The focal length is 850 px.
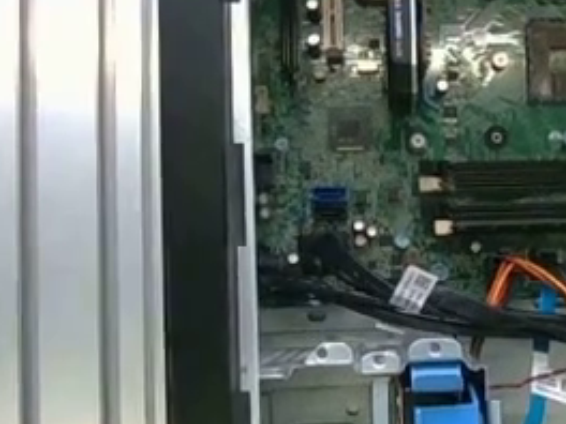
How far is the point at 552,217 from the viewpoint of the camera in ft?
1.285

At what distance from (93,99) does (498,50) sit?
8.10 inches

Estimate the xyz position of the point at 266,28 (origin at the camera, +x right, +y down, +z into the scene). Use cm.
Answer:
(-0.6, -9.0, 42.9)

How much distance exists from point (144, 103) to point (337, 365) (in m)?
0.224

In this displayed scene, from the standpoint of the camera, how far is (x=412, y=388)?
0.263 metres

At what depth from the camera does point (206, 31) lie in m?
0.268

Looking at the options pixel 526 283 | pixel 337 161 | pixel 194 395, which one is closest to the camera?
pixel 194 395

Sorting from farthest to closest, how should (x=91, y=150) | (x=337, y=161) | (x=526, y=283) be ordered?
1. (x=91, y=150)
2. (x=337, y=161)
3. (x=526, y=283)

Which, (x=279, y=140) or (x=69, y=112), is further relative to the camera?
(x=69, y=112)

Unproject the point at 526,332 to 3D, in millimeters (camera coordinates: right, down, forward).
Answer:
(102, 51, 346)

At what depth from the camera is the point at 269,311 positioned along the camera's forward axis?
0.413m

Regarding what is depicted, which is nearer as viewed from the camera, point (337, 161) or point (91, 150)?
point (337, 161)

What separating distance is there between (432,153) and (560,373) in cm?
12.4

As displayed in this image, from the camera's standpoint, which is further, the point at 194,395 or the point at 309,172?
the point at 309,172

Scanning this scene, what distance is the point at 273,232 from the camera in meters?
0.417

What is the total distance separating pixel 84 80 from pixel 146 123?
0.038m

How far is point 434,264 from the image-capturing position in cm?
40.4

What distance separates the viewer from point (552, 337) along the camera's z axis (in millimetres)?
345

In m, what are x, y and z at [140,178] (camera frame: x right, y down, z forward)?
(-0.070, -0.016, 0.446)

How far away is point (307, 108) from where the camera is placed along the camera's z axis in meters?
0.422

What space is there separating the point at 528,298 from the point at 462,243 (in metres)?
0.044

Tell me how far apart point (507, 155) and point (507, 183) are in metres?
0.017

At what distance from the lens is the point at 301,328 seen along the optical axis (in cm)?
41.0
